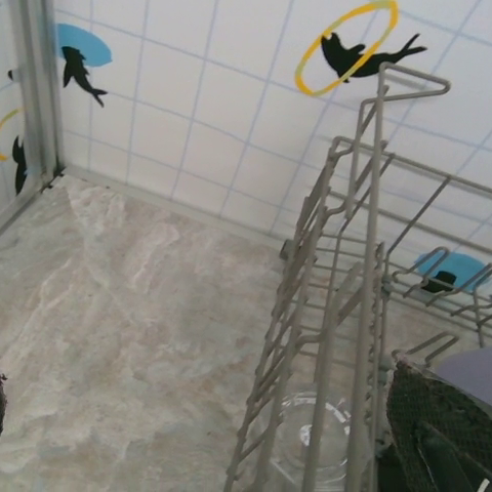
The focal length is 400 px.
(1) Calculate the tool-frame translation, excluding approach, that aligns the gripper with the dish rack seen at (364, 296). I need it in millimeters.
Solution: Right 74 mm, then down 27 mm.
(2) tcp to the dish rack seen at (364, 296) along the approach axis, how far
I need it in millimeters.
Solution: 77 mm.
